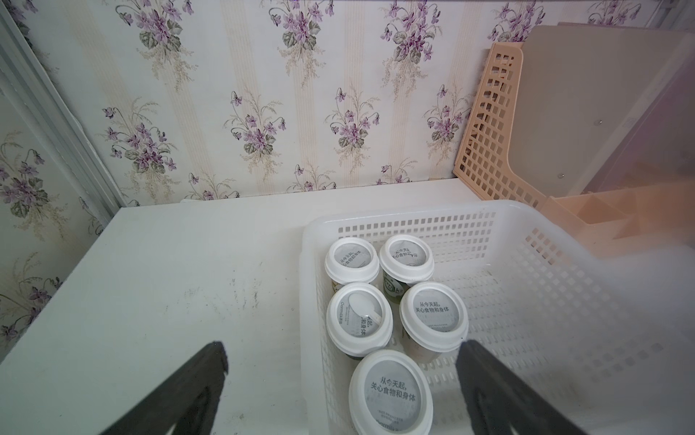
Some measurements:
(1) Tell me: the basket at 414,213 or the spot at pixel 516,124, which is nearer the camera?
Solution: The basket at 414,213
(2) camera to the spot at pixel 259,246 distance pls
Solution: 0.443 metres
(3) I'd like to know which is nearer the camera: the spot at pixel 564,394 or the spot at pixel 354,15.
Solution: The spot at pixel 564,394
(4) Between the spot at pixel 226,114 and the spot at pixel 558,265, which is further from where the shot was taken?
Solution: The spot at pixel 226,114
